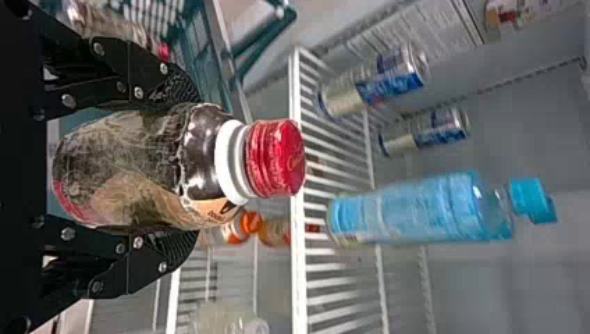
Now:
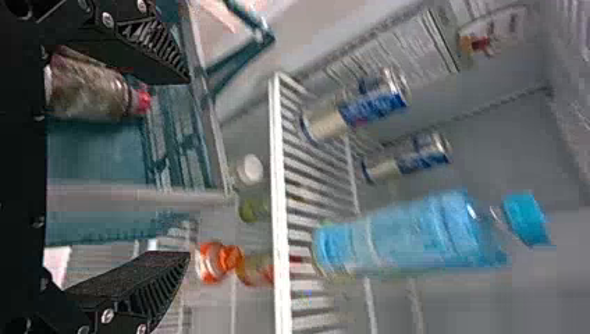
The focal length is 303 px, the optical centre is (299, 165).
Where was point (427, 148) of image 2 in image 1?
[444, 124]
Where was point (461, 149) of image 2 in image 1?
[480, 124]
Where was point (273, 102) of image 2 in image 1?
[292, 78]
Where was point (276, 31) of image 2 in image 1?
[297, 6]
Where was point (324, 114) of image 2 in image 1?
[342, 92]
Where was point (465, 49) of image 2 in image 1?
[492, 21]
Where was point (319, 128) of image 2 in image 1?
[336, 105]
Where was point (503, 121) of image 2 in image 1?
[529, 95]
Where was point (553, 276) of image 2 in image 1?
[561, 250]
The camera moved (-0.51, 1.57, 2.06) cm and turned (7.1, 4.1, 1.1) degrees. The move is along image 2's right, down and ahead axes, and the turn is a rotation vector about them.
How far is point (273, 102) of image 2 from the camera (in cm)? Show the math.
Same point in image 1: (292, 78)
Lens distortion: small
Without the rotation = (292, 78) rotated by (-7.1, -4.1, -1.1) degrees = (269, 118)
Parallax in y = 118 - 102 = 16 px
Pixels from centre = 118 - 165 = -47 px
Depth = (focal length * move down - pixels from centre * move ahead) / parallax = (303 * 1.57 - (-47) * 2.06) / 16 = (475.71 - (-96.82)) / 16 = 572.53 / 16 = 35.8 cm
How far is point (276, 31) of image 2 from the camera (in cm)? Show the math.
Same point in image 1: (297, 6)
Lens distortion: small
Without the rotation = (297, 6) rotated by (-7.1, -4.1, -1.1) degrees = (273, 51)
Parallax in y = 51 - 31 = 20 px
Pixels from centre = 51 - 165 = -114 px
Depth = (focal length * move down - pixels from centre * move ahead) / parallax = (303 * 1.57 - (-114) * 2.06) / 20 = (475.71 - (-234.84)) / 20 = 710.55 / 20 = 35.5 cm
